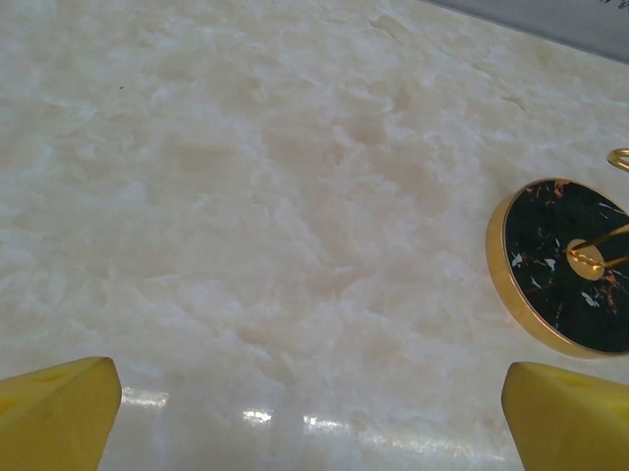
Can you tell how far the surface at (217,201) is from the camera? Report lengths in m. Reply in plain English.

Approximately 0.293 m.

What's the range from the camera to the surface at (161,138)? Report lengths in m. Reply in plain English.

It's 0.304 m away.

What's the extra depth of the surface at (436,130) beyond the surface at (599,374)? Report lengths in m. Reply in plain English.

Looks like 0.061 m.

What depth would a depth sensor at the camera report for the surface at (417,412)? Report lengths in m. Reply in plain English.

Looks like 0.263 m.

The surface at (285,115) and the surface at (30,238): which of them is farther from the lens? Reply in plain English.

It would be the surface at (285,115).

